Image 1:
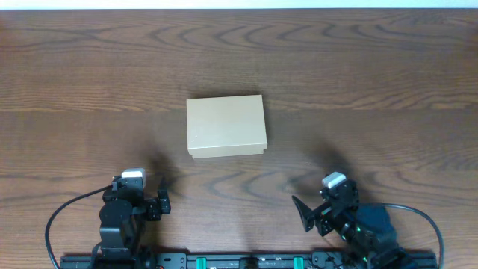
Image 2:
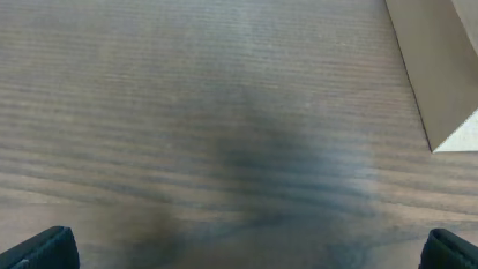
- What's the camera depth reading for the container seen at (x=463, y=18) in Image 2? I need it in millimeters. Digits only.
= 168
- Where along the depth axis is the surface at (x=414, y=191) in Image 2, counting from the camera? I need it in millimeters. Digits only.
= 198
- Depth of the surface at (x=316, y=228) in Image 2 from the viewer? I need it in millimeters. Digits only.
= 189
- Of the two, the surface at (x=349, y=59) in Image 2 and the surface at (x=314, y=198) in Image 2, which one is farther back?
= surface at (x=349, y=59) in Image 2
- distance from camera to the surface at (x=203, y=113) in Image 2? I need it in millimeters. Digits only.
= 219
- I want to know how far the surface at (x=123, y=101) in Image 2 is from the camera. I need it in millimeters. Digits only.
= 222
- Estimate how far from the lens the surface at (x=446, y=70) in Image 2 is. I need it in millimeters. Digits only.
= 188
